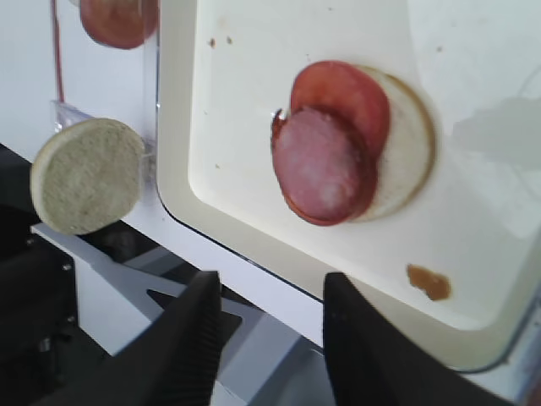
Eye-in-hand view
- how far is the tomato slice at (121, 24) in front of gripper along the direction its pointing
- 193mm or so.
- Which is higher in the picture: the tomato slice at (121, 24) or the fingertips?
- In the picture, the tomato slice at (121, 24) appears higher than the fingertips.
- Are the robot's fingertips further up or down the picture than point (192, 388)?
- The robot's fingertips are further up in the picture.
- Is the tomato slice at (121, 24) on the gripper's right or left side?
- The tomato slice at (121, 24)? left.
